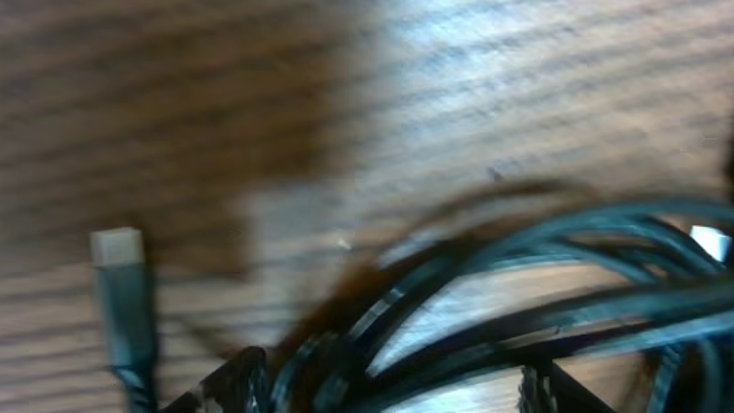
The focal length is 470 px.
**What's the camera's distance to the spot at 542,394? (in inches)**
around 3.2 in

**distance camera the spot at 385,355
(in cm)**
around 12.2 cm

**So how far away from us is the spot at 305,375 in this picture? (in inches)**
around 4.8 in

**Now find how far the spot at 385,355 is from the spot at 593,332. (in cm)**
around 5.4 cm

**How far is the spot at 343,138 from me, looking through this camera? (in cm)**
around 10.3 cm

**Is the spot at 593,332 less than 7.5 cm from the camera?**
no

